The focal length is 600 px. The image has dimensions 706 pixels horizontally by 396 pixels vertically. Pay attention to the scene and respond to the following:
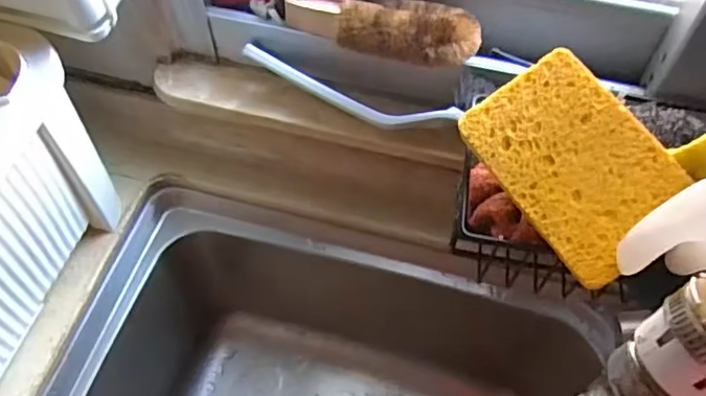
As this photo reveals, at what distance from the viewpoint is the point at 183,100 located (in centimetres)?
51.0

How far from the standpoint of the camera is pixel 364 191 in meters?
0.55

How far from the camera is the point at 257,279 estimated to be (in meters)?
0.72

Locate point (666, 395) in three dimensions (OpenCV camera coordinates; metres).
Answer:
(0.092, 0.058, 0.177)

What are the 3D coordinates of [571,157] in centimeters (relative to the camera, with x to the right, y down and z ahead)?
(10.7, -2.0, 29.7)

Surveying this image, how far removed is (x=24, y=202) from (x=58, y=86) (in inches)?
3.25

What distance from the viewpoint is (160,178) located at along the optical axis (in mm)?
569

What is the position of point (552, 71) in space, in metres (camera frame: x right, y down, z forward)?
(0.102, -0.065, 0.310)

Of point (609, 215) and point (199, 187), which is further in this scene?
point (199, 187)

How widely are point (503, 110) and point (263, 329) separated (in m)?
0.48

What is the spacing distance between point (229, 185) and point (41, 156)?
0.20m

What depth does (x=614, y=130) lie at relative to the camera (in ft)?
0.96

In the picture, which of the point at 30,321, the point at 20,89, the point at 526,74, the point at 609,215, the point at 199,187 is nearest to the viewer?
the point at 609,215

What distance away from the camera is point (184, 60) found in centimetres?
53.6

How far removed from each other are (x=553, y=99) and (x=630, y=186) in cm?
5.7

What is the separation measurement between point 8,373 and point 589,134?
44.1 cm

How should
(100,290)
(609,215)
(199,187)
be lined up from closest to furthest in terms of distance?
1. (609,215)
2. (100,290)
3. (199,187)

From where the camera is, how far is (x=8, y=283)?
16.60 inches

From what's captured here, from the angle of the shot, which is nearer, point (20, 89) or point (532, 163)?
point (532, 163)

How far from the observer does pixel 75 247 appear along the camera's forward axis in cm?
49.7

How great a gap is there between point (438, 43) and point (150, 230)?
0.32 metres

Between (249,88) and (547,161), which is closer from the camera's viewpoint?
(547,161)

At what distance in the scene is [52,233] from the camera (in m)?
0.46
